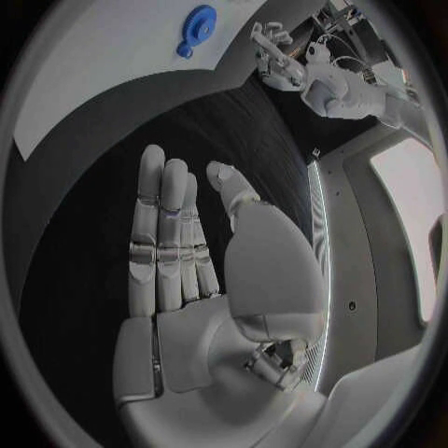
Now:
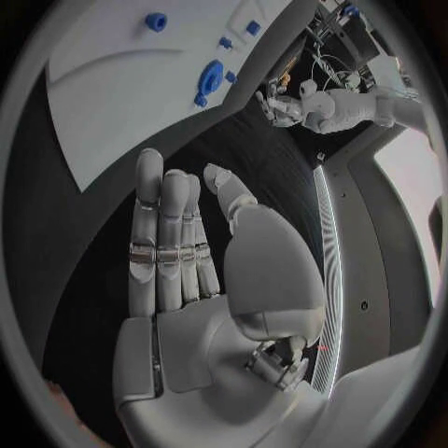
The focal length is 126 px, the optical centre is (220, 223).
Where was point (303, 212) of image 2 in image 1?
[295, 205]
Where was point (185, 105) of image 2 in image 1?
[163, 52]
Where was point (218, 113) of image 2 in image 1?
[209, 79]
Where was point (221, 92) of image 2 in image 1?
[213, 50]
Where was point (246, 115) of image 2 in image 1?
[243, 99]
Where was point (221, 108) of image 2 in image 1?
[213, 74]
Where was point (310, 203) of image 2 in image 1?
[302, 196]
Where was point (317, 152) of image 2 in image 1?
[313, 148]
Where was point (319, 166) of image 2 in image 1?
[314, 162]
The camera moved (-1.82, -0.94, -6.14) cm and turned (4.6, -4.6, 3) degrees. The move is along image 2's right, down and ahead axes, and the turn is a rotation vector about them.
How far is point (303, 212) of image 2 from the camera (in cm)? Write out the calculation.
Match in image 1: (295, 205)
Lens distortion: too large to triangulate
Depth by eye ≈ 141.0 cm
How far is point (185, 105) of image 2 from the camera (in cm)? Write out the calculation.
Match in image 1: (163, 52)
Lens distortion: too large to triangulate
Depth by eye ≈ 19.0 cm
